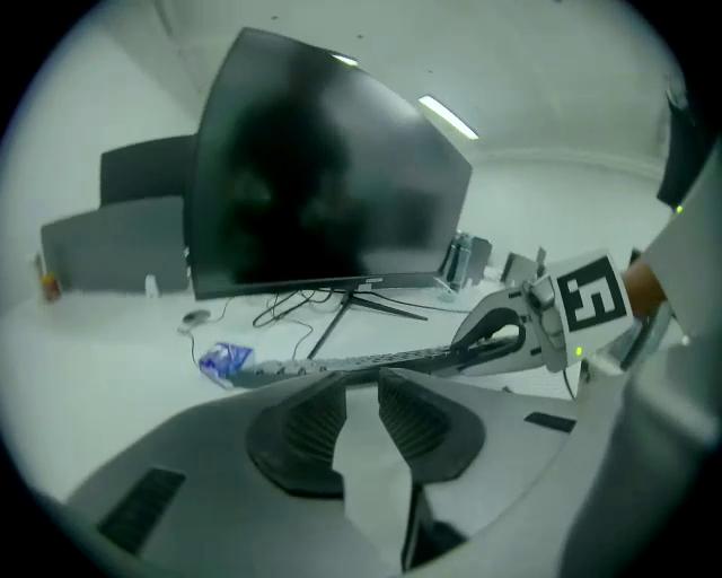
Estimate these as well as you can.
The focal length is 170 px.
### Point 472,348 is how far from the camera? Roughly is fine.
0.19 m

### What's the range from the camera to point 494,204? Roughly is fine.
2.63 m

### Which is nearest the camera out of point 210,330 and point 481,183?
point 210,330

### At what distance from the camera does point 495,168 appear? Roughly is fine.
2.45 m

### Which of point 309,388 and point 416,160 is at the greater distance from the camera?
point 416,160

